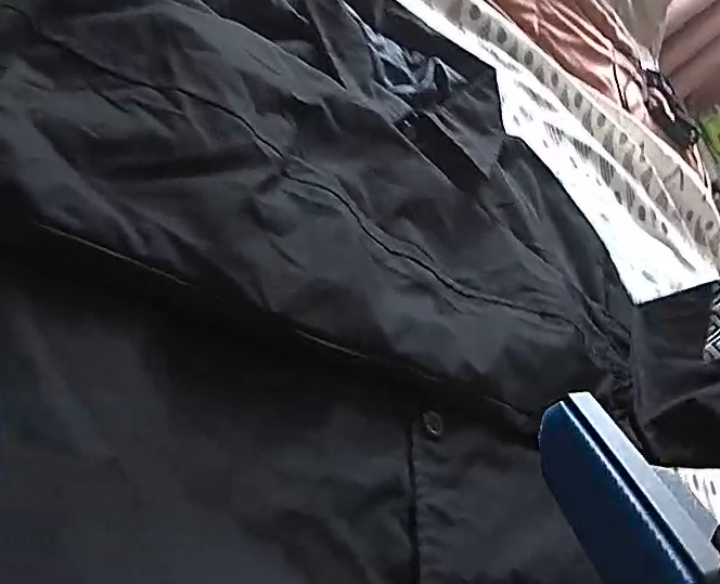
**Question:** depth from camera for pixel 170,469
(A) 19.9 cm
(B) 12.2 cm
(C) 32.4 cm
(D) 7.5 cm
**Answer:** A

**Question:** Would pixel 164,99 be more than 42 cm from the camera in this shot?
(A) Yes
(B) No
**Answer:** B

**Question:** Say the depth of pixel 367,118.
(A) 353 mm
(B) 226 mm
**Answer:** A

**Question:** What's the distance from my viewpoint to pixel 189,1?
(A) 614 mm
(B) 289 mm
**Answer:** B

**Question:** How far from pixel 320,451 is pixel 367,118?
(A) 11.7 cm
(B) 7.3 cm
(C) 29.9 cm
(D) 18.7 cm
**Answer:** D

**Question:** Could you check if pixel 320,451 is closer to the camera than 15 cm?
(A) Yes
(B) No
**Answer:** B

